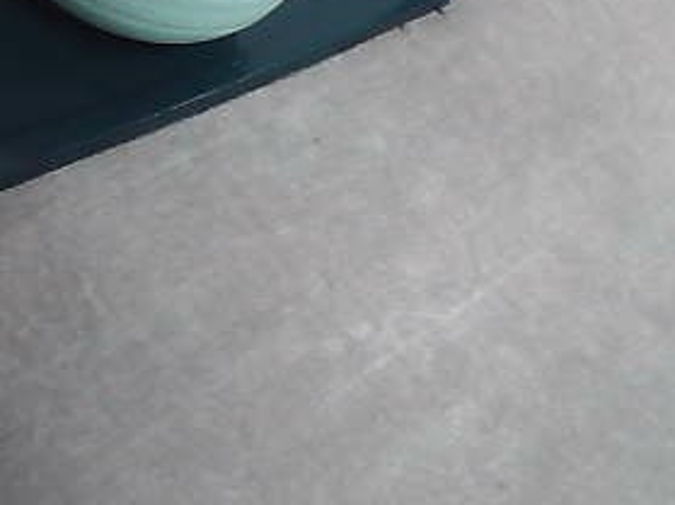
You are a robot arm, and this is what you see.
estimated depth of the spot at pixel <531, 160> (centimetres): 45.9
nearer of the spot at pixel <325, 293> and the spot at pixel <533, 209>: spot at pixel <325, 293>
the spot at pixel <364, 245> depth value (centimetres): 40.1
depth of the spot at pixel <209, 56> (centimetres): 41.1
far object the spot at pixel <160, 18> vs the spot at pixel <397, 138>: spot at pixel <397, 138>
